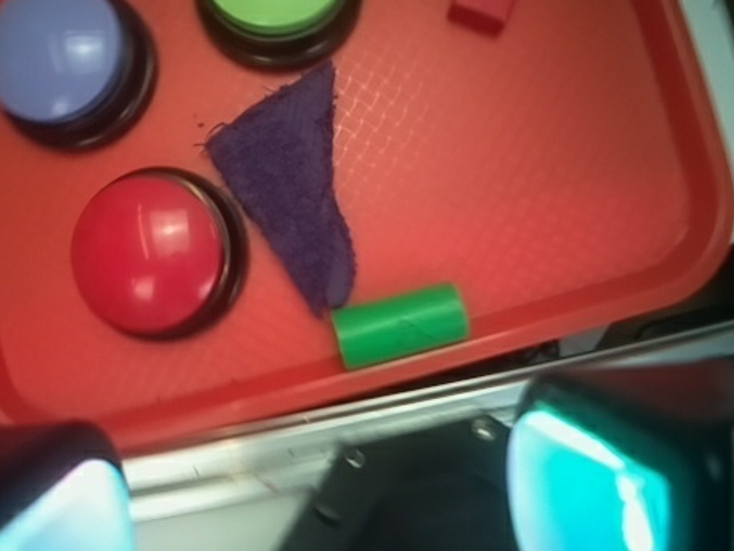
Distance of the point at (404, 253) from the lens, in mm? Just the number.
273
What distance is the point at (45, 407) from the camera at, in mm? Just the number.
257
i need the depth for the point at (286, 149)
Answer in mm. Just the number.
254
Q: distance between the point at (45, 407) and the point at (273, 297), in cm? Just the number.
13.2
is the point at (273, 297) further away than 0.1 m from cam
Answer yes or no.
yes
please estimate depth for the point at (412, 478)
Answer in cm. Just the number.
23.7
